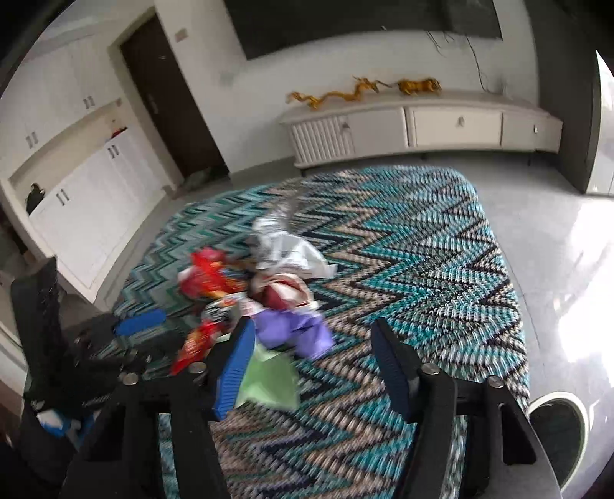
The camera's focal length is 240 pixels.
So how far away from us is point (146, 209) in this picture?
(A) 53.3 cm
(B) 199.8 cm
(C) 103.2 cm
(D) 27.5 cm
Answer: (B)
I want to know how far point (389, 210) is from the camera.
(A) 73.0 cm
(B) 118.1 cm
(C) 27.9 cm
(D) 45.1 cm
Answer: (C)
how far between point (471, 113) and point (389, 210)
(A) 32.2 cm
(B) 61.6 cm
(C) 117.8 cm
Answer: (C)
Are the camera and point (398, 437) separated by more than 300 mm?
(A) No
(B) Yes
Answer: (A)
